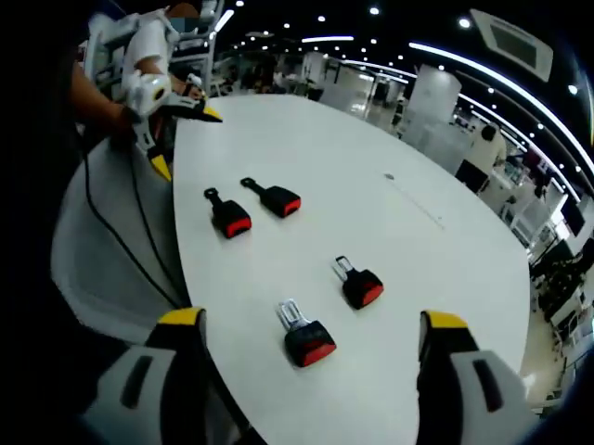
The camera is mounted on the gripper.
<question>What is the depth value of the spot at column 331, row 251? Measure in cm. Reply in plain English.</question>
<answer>The range from the camera to the spot at column 331, row 251 is 33.1 centimetres.</answer>
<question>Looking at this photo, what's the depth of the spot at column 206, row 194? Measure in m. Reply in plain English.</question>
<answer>The estimated depth of the spot at column 206, row 194 from the camera is 0.367 metres.</answer>
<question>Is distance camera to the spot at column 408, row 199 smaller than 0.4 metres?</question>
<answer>no</answer>
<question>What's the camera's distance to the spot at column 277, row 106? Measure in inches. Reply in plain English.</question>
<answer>From where the picture was taken, the spot at column 277, row 106 is about 39.6 inches away.</answer>
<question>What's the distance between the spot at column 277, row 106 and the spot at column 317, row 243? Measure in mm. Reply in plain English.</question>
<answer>Measured in 3D, the distance from the spot at column 277, row 106 to the spot at column 317, row 243 is 1023 millimetres.</answer>
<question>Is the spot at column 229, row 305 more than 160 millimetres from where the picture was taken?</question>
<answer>yes</answer>
